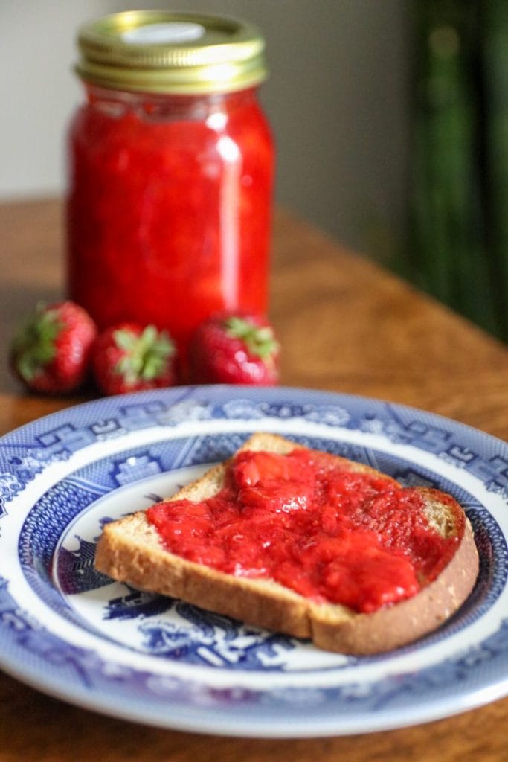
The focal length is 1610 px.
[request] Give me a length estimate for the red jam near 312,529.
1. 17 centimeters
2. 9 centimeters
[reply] 2
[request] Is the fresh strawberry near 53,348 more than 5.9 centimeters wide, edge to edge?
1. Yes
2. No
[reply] 2
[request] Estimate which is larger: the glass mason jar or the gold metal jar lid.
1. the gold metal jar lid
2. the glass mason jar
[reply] 2
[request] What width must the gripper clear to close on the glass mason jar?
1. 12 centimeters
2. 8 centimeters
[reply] 2
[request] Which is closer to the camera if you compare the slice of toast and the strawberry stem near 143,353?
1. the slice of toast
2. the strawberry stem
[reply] 1
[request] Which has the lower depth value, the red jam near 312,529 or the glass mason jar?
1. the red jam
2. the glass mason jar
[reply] 1
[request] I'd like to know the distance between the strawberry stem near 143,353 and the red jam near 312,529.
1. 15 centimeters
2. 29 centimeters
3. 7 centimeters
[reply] 1
